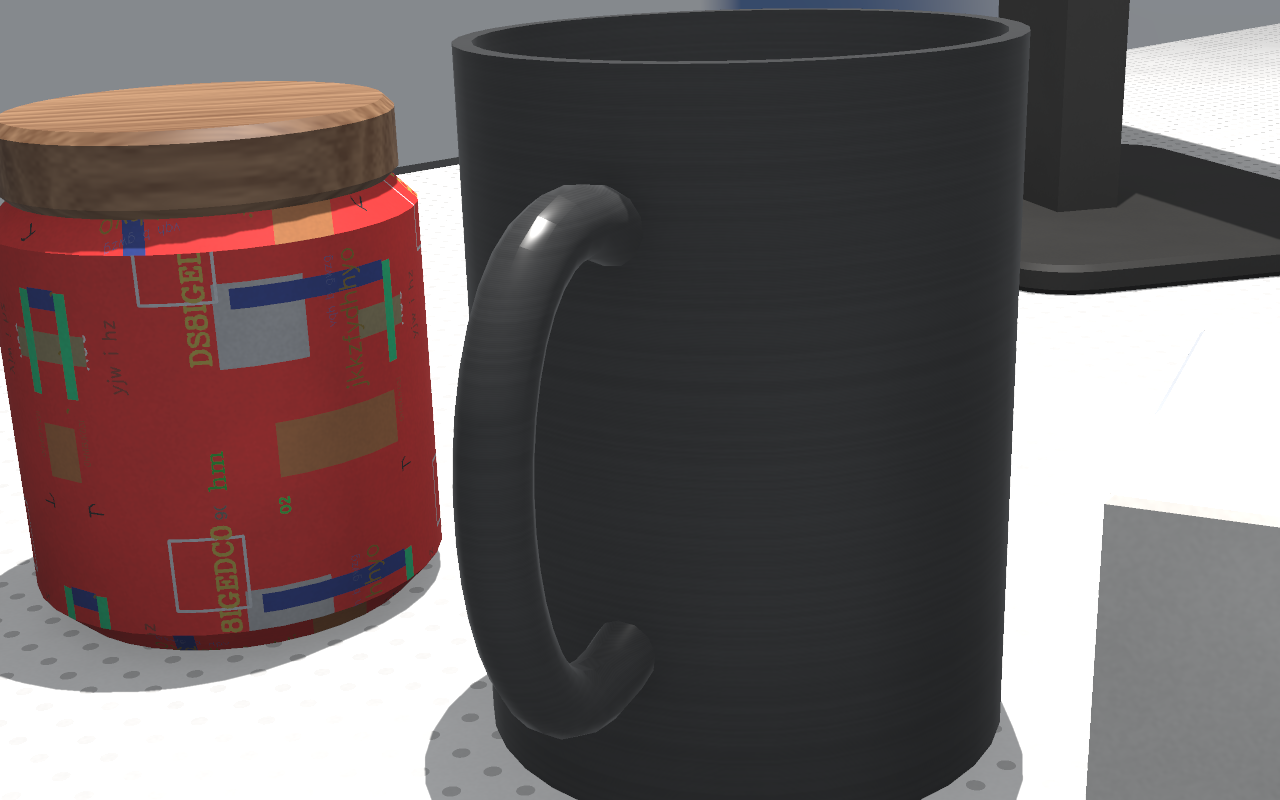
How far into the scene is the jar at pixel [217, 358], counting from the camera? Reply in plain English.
The depth is 27.8 centimeters.
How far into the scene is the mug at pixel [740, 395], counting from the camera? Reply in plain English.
The depth is 21.8 centimeters.
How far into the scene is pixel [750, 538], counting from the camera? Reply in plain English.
The depth is 22.4 centimeters.
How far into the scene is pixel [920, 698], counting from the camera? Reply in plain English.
The depth is 24.0 centimeters.
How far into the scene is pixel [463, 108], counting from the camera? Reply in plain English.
The depth is 23.5 centimeters.
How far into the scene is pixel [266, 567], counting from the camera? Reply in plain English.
The depth is 29.2 centimeters.
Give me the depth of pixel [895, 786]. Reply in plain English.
It's roughly 24.2 centimeters from the lens.
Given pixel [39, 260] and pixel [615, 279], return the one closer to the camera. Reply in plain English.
Pixel [615, 279] is closer.
